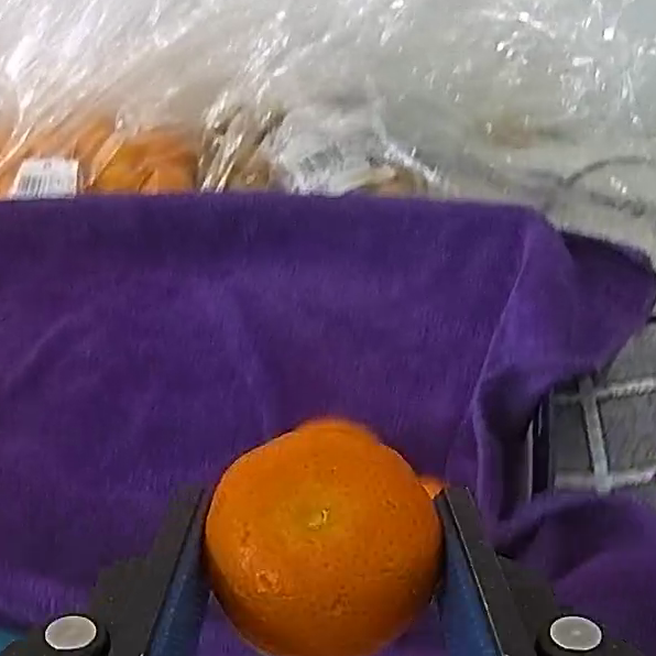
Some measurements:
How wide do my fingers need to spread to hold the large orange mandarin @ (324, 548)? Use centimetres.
3.6 cm

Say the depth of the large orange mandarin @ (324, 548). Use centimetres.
9.5 cm

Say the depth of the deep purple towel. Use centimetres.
29.9 cm

